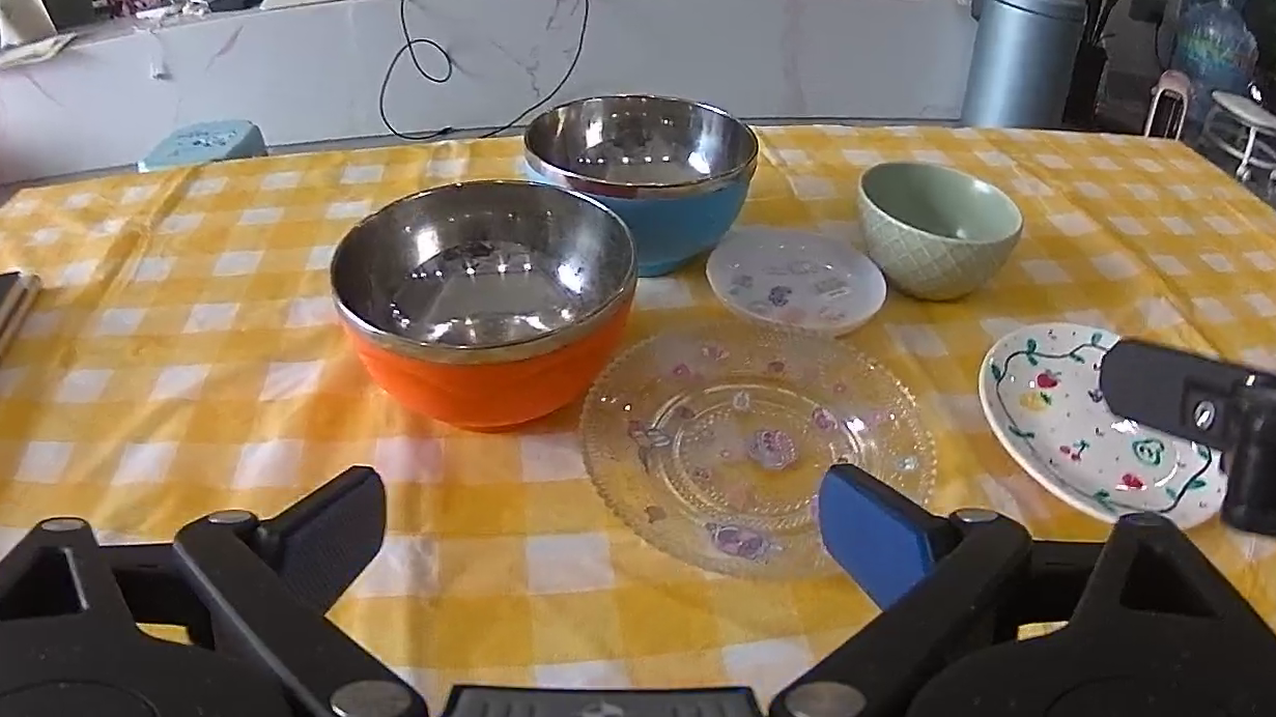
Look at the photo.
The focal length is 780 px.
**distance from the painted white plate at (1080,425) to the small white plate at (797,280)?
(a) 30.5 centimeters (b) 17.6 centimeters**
b

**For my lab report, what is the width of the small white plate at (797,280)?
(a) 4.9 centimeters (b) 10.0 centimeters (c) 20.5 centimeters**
b

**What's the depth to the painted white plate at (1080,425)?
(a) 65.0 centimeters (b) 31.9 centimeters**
b

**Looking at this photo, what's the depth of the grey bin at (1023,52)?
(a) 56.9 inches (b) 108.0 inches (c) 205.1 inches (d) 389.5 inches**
a

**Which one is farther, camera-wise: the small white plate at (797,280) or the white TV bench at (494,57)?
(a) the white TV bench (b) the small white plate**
a

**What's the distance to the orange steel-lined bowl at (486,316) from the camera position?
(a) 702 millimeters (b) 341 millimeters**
b

